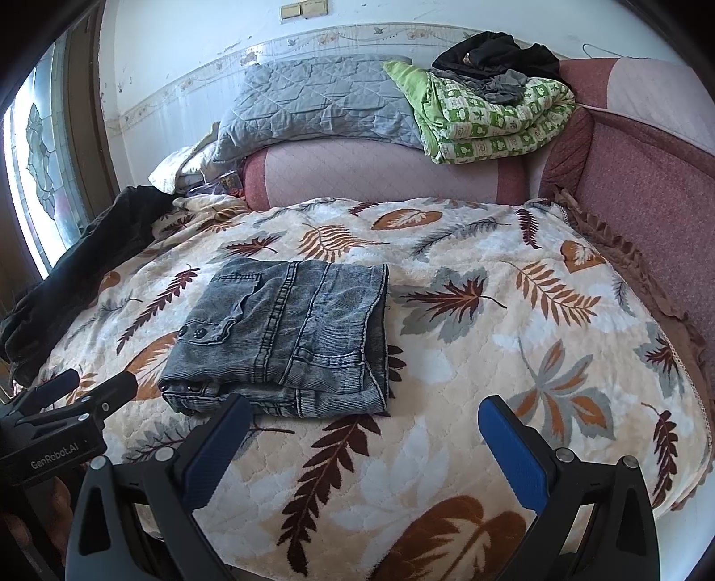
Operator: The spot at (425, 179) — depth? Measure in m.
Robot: Close to 0.614 meters.
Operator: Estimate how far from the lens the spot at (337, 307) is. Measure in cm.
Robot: I'd say 26.7 centimeters.
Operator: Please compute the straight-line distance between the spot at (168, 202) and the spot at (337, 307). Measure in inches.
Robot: Straight line: 32.7 inches.
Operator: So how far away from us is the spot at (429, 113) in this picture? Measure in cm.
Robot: Somewhere near 46.0 centimeters.
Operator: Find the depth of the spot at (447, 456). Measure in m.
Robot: The depth is 0.188 meters.
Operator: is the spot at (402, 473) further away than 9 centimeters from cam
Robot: yes
